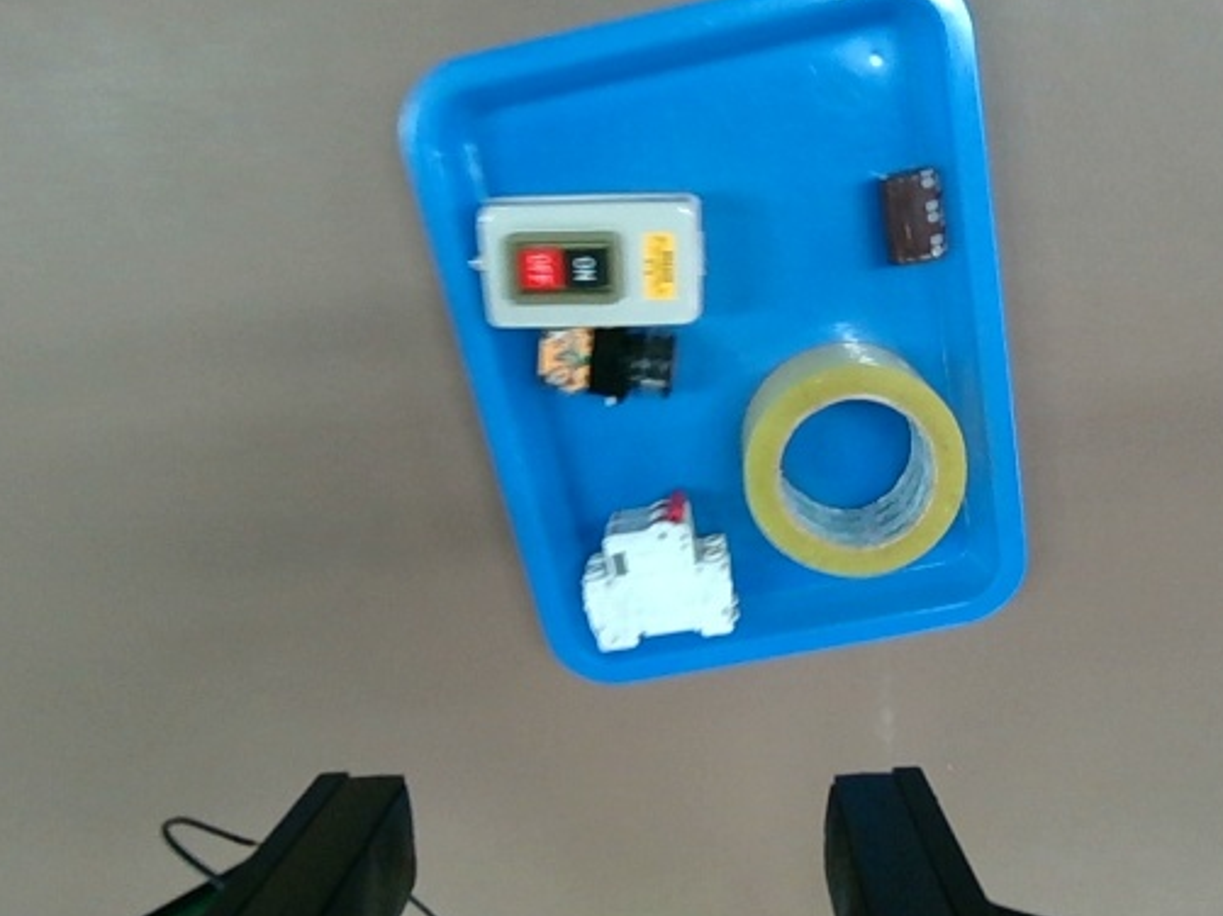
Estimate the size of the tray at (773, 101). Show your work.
True size ≈ 33.3 cm
Edge pixels: (669, 11), (815, 648)
Apparent size = sqrt((815 - 669)^2 + (648 - 11)^2) = 654 px
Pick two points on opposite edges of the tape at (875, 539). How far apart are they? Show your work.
True size ≈ 11.1 cm
Edge pixels: (744, 460), (965, 460)
Apparent size = 965 - 744 = 221 px
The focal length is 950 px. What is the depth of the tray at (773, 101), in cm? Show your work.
Depth = focal length * true size / apparent size = 950 * 33.3 / 654 = 48.4 cm
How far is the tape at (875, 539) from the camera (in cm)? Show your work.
Depth = focal length * true size / apparent size = 950 * 11.1 / 221 = 47.7 cm
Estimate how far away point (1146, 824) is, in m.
0.600
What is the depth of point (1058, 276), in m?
0.484
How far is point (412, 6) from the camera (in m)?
0.447
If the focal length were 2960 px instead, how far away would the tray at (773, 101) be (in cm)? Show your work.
Depth = focal length * true size / apparent size = 2960 * 33.3 / 654 = 150.7 cm
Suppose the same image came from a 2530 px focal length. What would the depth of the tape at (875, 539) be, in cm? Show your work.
Depth = focal length * true size / apparent size = 2530 * 11.1 / 221 = 127.1 cm
